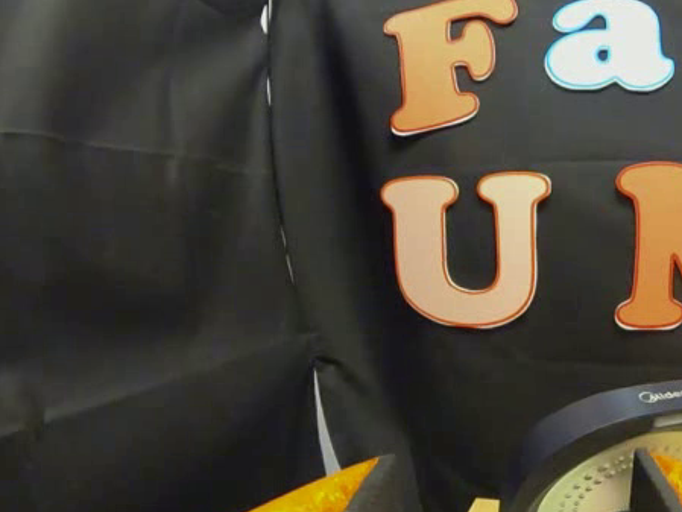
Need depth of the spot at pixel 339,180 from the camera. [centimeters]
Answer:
101.4
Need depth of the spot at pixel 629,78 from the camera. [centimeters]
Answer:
65.9
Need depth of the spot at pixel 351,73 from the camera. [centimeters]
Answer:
95.6
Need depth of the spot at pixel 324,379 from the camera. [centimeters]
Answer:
103.3
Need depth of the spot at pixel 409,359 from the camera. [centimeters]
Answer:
97.0
